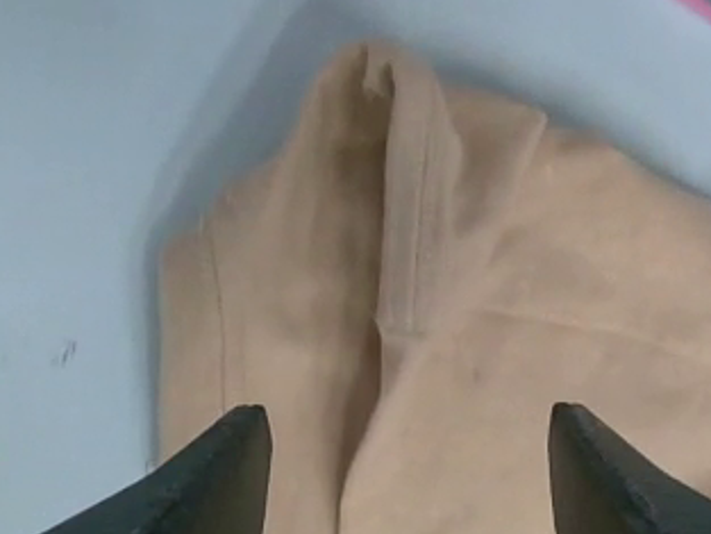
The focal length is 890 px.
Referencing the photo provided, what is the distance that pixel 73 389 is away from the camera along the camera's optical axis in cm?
22.9

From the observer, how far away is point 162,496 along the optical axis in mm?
103

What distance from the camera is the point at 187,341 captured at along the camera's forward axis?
228mm

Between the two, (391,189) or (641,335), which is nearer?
(391,189)

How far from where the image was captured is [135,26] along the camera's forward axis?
0.698 ft

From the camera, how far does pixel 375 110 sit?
0.218m

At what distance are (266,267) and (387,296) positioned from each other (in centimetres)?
3.1

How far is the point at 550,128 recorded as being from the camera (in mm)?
228

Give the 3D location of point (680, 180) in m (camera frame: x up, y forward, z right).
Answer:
(0.025, 0.251, 0.094)

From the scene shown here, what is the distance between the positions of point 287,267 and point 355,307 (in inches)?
0.89

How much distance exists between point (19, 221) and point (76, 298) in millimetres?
23

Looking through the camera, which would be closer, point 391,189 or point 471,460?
point 391,189

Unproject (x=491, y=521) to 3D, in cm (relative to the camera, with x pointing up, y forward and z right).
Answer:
(-7.5, 25.7, 4.0)

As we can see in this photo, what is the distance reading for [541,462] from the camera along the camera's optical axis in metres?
0.255

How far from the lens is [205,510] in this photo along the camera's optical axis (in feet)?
0.343

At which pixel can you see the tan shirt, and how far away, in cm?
[637,319], 25.0 cm

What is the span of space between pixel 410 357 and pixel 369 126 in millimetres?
58
